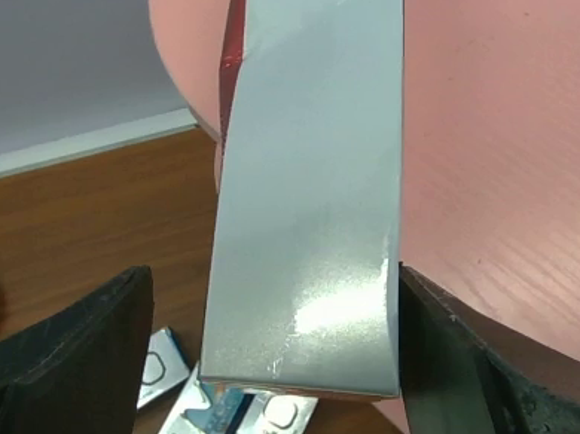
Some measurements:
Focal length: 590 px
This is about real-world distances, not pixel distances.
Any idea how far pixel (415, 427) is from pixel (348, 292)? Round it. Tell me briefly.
Approximately 3 cm.
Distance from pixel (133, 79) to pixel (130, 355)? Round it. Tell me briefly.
About 48 cm, straight-line.
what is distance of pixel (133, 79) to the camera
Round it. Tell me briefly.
Depth: 56 cm.
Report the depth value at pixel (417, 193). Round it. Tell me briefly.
About 18 cm.
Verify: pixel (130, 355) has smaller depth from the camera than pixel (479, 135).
Yes
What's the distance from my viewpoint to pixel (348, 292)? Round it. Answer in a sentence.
I'd estimate 13 cm.
